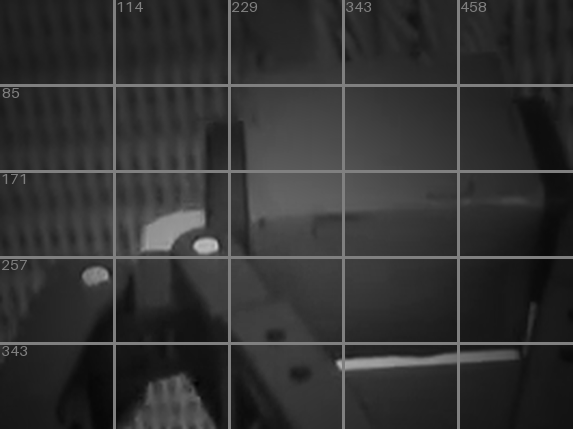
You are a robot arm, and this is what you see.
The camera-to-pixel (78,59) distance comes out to 38 centimeters.
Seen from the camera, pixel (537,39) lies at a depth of 36 centimeters.
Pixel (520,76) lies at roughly 37 centimeters from the camera.
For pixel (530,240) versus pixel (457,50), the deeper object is pixel (457,50).
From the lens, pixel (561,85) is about 37 centimeters away.
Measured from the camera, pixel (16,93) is 38 centimeters away.
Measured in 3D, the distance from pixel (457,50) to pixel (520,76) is 5 centimeters.
